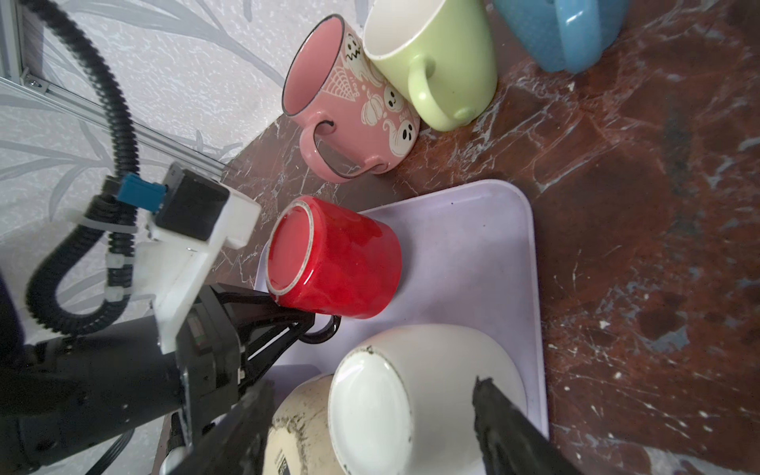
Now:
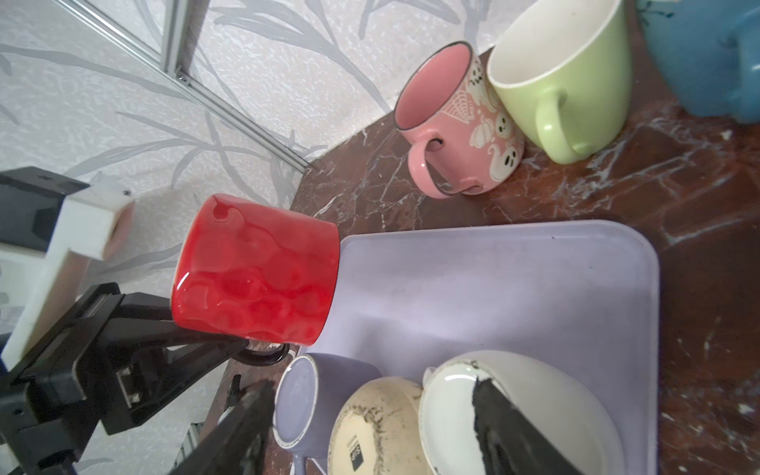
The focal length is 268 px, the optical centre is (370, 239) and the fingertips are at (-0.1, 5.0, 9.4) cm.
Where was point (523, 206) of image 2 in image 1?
[426, 177]
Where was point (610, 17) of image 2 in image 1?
out of view
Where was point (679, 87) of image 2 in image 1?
[529, 45]
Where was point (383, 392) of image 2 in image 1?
[306, 395]
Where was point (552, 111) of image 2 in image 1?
[421, 79]
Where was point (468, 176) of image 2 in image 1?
[370, 155]
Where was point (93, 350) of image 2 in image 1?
out of view
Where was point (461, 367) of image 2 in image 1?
[359, 356]
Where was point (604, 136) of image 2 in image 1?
[482, 100]
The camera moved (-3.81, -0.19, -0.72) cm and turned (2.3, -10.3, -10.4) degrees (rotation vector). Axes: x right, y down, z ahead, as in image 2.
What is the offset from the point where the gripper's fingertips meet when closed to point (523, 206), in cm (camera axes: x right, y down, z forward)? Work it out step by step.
In image 1: (426, 177)
Lens distortion: small
Corrected for the turn = (426, 177) rotated by (-2.3, 10.3, 10.4) degrees = (488, 201)
Shift in x = 488 − 523 = -35 px
Pixels from centre = 488 − 370 = 118 px
Depth = (focal length × move right − pixels from centre × move ahead) ÷ shift = (268 × (-3.81) − 118 × (-0.72)) ÷ (-35) = (-1021.08 − (-84.96)) ÷ (-35) = -936.12 ÷ (-35) = 26.7 cm
Right of the camera ≈ 15.4 cm
Down from the camera ≈ -3.1 cm
Offset = (right, down, depth) − fingertips = (15.4, -3.1, 26.7) − (-0.1, 5.0, 9.4) = (15.5, -8.1, 17.3) cm
Between the fingers? no
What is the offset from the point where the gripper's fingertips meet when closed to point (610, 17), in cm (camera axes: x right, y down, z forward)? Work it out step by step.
In image 1: out of view, so can't triangulate
Depth by eye ≈ 15.6 cm
Right of the camera ≈ 14.0 cm
Down from the camera ≈ -12.1 cm
Offset = (right, down, depth) − fingertips = (14.0, -12.1, 15.6) − (-0.1, 5.0, 9.4) = (14.1, -17.1, 6.2) cm
Between the fingers? no
